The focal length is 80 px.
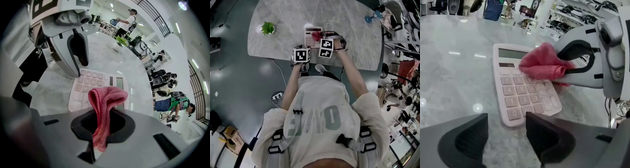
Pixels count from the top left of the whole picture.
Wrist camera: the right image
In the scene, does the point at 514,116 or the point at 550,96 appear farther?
the point at 550,96

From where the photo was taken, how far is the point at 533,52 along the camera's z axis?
139 mm

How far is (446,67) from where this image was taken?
11.2 centimetres

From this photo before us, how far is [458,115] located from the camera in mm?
86

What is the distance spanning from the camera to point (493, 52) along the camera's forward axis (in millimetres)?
143

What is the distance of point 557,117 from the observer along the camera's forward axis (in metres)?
0.162

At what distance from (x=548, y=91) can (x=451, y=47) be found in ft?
0.805

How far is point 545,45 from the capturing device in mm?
131

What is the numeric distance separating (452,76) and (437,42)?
139 millimetres

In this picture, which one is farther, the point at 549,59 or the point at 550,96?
the point at 550,96

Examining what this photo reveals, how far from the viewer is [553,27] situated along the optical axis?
195.9 cm

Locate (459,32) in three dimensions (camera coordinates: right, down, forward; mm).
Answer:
(-214, -171, 198)

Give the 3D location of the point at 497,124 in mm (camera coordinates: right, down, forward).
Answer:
(-34, 55, 106)

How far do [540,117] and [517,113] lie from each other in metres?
0.039

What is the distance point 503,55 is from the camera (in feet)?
0.496

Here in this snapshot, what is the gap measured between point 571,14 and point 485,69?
230.8 centimetres

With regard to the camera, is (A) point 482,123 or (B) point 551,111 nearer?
(A) point 482,123
